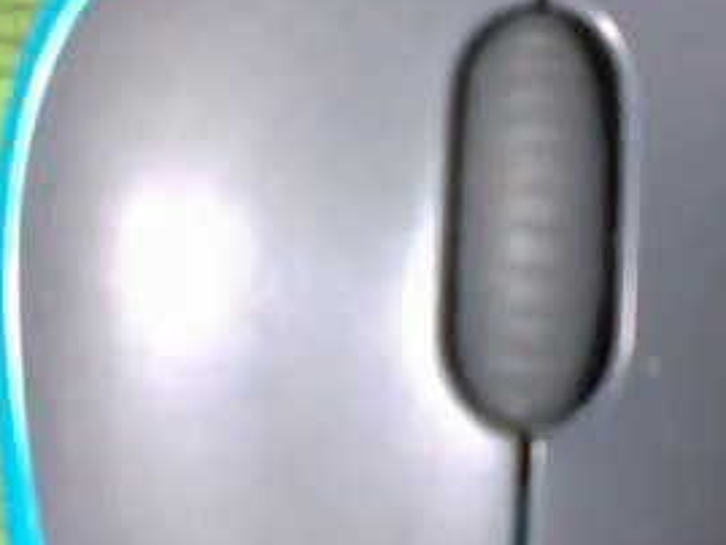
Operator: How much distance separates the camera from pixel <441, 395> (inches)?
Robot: 3.8 inches
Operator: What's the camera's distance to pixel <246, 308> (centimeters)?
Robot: 9.6 centimeters
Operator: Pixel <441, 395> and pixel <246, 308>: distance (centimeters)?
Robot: 1.3 centimeters
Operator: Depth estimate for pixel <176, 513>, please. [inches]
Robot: 3.9 inches
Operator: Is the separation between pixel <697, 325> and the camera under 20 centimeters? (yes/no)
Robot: yes
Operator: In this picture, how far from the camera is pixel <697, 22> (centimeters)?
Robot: 9.5 centimeters
